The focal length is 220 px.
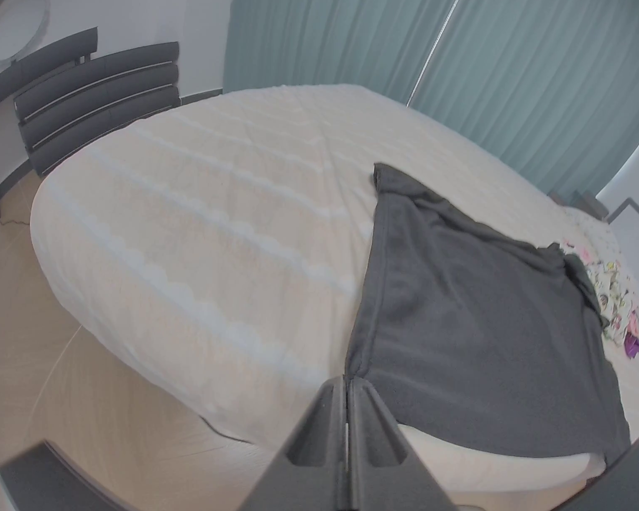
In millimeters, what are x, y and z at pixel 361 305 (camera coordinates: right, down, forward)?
(30, 36, 151)

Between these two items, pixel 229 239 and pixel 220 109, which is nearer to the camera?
pixel 229 239

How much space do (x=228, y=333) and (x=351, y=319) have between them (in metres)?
0.088

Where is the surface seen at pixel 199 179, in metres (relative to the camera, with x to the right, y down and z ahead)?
(-0.137, -0.086, 0.226)

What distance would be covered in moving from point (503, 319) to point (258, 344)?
9.38 inches

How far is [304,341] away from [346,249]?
0.094 m

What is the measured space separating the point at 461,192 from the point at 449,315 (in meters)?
0.333

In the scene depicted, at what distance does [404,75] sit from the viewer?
3.829ft

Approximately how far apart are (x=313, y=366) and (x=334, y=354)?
0.016 m

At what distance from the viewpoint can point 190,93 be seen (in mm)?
1502

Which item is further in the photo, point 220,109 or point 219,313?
point 220,109

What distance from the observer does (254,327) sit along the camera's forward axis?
0.141 m

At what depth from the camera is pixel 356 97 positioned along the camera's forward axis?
781 millimetres

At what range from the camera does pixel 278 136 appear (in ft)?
1.111

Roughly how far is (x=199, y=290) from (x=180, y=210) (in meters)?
0.093

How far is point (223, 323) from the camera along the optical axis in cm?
13.9

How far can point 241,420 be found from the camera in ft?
0.394

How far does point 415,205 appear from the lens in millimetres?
258

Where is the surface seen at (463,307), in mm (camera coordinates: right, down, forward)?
(133, 47, 170)

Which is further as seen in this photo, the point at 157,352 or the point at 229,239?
the point at 229,239

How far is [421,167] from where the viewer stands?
1.298 feet

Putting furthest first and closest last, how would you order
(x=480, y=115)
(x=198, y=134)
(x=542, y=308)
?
1. (x=480, y=115)
2. (x=198, y=134)
3. (x=542, y=308)

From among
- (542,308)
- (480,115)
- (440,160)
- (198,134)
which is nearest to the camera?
(542,308)
